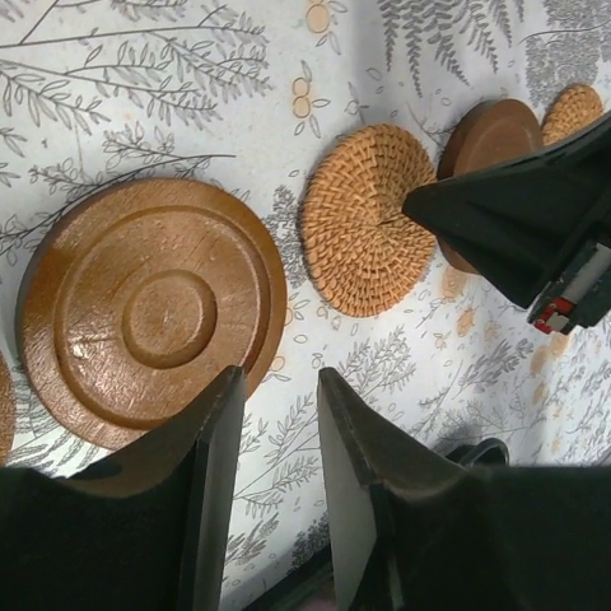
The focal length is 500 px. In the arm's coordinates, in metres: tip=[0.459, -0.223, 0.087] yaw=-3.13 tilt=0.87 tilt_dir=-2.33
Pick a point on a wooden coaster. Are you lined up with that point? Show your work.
Wooden coaster: at (153, 289)
Where the gripper would land if it went straight down: (175, 321)
Error right in the picture ~ -0.008 m
Error up in the picture ~ 0.015 m
Picture right, in the arm's axes = (cos(yaw), sin(yaw)) = (cos(-3.13), sin(-3.13)) = (-1.000, -0.012)
Picture up, in the arm's axes = (-sin(yaw), cos(yaw)) = (0.012, -1.000)
Move = error right * picture right + error up * picture up = -0.008 * (-1.000, -0.012) + 0.015 * (0.012, -1.000) = (0.008, -0.015) m
Goal = tip + move = (0.459, -0.223) + (0.008, -0.015) = (0.467, -0.238) m
Length of the move = sqrt(0.008**2 + (-0.015)**2) = 0.017 m
Lined up (within 0.02 m)? 0.017 < 0.02, so yes
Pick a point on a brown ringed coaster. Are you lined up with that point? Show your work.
Brown ringed coaster: at (498, 133)
Where the gripper would land if it went straight down: (175, 321)
Error right in the picture ~ 0.211 m
Error up in the picture ~ 0.080 m
Picture right, in the arm's axes = (cos(yaw), sin(yaw)) = (cos(-3.13), sin(-3.13)) = (-1.000, -0.012)
Picture up, in the arm's axes = (-sin(yaw), cos(yaw)) = (0.012, -1.000)
Move = error right * picture right + error up * picture up = 0.211 * (-1.000, -0.012) + 0.080 * (0.012, -1.000) = (-0.210, -0.083) m
Goal = tip + move = (0.459, -0.223) + (-0.210, -0.083) = (0.249, -0.306) m
Length of the move = sqrt((-0.210)**2 + (-0.083)**2) = 0.226 m
Lined up (within 0.02 m)? 0.226 >= 0.02, so no
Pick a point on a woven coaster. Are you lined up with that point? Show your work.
Woven coaster: at (368, 253)
Where the gripper would land if it went straight down: (175, 321)
Error right in the picture ~ 0.108 m
Error up in the picture ~ 0.016 m
Picture right, in the arm's axes = (cos(yaw), sin(yaw)) = (cos(-3.13), sin(-3.13)) = (-1.000, -0.012)
Picture up, in the arm's axes = (-sin(yaw), cos(yaw)) = (0.012, -1.000)
Move = error right * picture right + error up * picture up = 0.108 * (-1.000, -0.012) + 0.016 * (0.012, -1.000) = (-0.108, -0.017) m
Goal = tip + move = (0.459, -0.223) + (-0.108, -0.017) = (0.351, -0.240) m
Length of the move = sqrt((-0.108)**2 + (-0.017)**2) = 0.109 m
Lined up (within 0.02 m)? 0.109 >= 0.02, so no
